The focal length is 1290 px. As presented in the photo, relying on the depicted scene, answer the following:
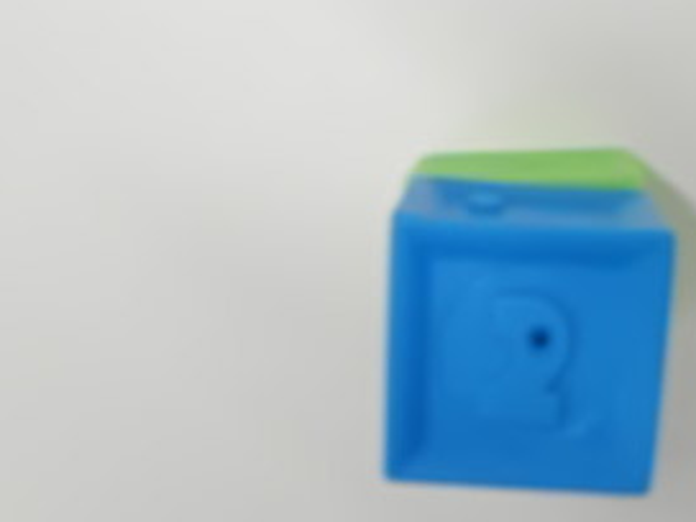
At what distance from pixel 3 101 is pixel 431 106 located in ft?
0.36

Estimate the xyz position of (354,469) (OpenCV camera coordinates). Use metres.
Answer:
(0.001, 0.058, 0.363)

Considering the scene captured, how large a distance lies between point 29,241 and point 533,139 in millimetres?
136

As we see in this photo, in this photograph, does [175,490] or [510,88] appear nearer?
[510,88]

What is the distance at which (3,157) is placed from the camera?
36.1cm

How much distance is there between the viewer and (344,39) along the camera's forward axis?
1.125 feet

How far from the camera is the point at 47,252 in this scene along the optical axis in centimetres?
36.4

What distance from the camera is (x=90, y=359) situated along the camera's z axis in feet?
1.21

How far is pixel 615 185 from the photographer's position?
0.28m

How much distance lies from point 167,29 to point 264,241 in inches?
2.28

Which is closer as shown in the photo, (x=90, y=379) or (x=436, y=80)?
(x=436, y=80)

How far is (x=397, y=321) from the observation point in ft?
0.79

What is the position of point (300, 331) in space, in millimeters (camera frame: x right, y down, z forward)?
(-13, 19, 358)

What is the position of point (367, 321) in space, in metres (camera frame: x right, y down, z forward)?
(0.005, 0.016, 0.355)

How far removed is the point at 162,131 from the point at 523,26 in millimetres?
97

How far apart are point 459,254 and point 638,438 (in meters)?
0.05

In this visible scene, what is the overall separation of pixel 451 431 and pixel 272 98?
0.436ft

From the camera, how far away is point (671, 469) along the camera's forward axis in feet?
1.15

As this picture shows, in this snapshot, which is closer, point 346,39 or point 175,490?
point 346,39

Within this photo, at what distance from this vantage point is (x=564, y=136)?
339 mm

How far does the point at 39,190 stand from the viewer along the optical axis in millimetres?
361
